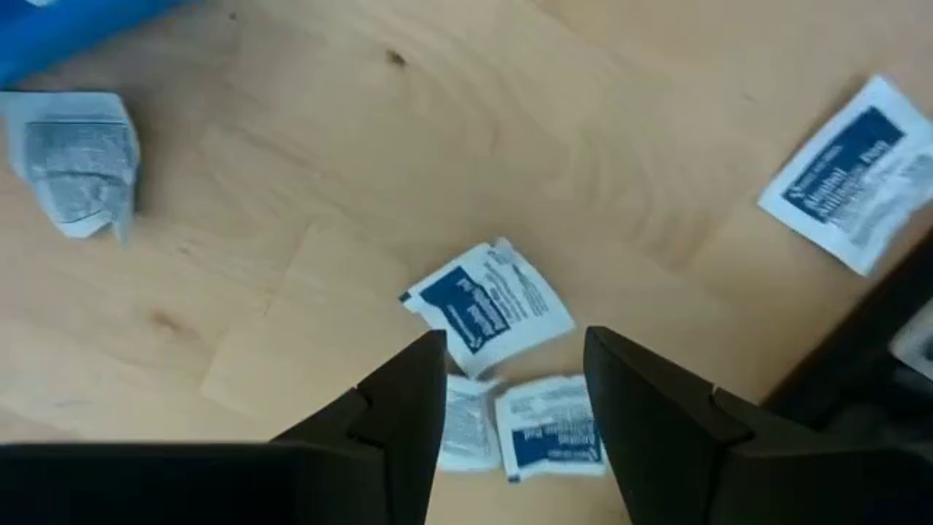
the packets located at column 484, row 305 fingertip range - 0.065 m
